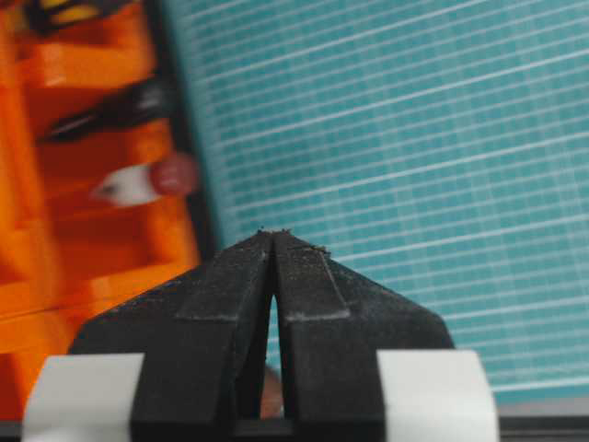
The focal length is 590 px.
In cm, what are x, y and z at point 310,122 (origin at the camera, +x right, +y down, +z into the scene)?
(1.9, -6.9, 42.4)

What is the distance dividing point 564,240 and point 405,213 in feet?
0.335

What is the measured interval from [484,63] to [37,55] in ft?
0.907

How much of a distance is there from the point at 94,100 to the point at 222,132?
16.5 cm

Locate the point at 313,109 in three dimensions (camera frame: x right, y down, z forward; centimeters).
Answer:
(2.1, -7.8, 42.4)

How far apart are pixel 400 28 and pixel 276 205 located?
0.500 feet

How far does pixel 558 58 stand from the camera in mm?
374

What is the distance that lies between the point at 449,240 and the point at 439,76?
11.1 cm

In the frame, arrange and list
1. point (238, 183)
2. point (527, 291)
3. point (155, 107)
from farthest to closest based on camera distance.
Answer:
point (238, 183)
point (527, 291)
point (155, 107)

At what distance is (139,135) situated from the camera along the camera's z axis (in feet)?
0.963

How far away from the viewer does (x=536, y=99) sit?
1.241 ft

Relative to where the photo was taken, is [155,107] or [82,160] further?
[82,160]

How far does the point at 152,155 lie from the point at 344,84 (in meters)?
0.177

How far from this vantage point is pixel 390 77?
1.336 ft

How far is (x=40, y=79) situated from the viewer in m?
0.262

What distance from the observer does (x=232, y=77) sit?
442 millimetres

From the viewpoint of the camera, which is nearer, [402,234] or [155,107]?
[155,107]

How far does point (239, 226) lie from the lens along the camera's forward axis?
44.2cm

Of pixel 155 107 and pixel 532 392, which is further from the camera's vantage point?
pixel 532 392

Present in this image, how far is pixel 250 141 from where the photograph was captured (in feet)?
1.437

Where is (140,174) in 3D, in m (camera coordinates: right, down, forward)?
(-0.067, -0.020, 0.272)

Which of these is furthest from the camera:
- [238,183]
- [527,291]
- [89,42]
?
[238,183]

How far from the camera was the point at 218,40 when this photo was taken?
44.5 cm
